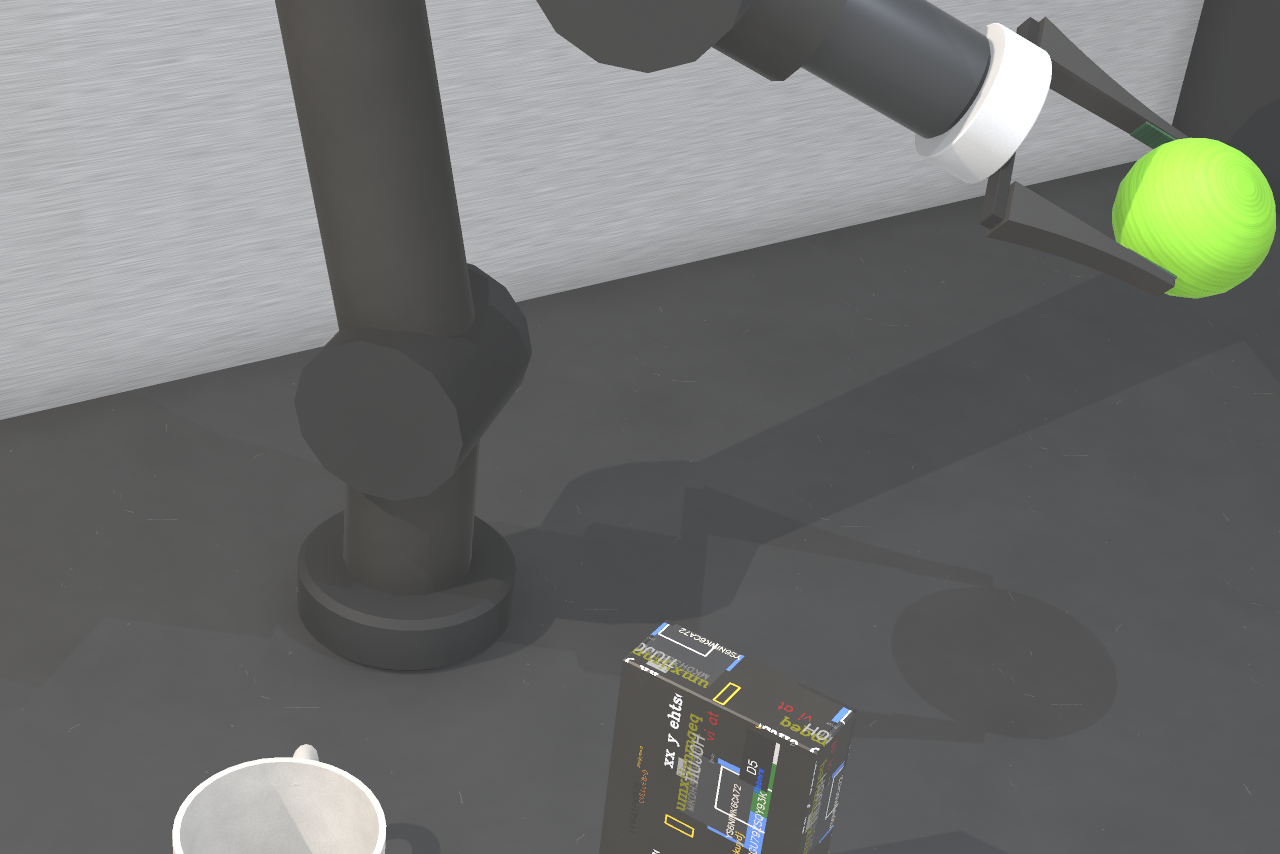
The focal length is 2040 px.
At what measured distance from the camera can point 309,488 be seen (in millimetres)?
1239

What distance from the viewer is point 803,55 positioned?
81.7cm

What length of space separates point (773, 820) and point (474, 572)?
315 mm

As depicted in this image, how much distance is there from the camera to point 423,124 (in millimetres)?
981

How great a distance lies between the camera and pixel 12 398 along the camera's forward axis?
1270 mm

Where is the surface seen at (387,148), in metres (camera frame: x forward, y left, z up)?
(0.973, 0.120, 0.133)

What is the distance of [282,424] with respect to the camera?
129.5 cm

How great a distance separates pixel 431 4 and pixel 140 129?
203 mm

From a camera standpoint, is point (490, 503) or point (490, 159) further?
point (490, 159)

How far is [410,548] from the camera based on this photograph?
3.565ft

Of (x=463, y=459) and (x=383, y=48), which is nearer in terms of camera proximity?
(x=383, y=48)

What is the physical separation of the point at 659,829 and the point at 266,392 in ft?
1.74

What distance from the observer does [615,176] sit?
1456mm

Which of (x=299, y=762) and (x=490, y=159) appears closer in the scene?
(x=299, y=762)

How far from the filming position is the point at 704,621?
1.17 metres

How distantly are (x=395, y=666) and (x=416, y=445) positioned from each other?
13.9 centimetres

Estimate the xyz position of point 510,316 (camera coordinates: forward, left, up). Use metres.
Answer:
(1.079, 0.068, 0.058)

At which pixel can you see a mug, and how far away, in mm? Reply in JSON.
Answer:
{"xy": [281, 810], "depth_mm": 925}
